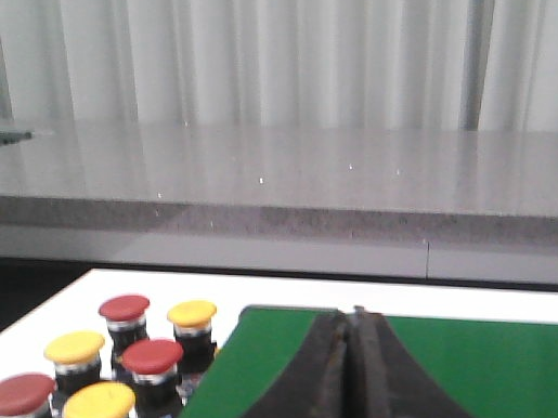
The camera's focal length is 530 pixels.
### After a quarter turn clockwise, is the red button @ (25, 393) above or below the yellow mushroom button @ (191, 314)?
above

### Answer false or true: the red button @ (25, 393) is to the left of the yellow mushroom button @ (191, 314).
true

